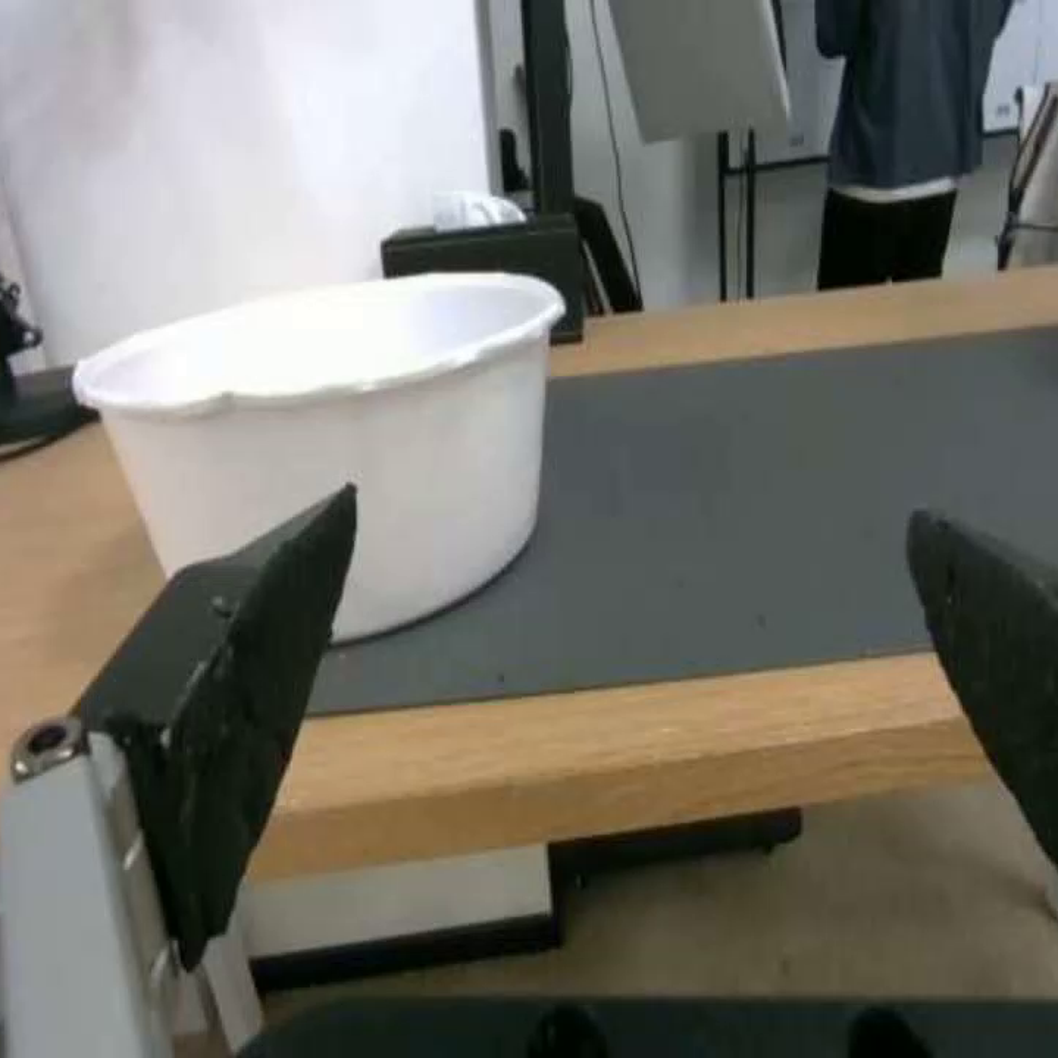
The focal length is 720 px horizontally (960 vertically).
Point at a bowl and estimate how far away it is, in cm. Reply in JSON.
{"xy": [354, 425], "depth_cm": 27.6}
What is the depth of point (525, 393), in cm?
33.3
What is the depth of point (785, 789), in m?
0.27
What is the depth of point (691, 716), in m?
0.27
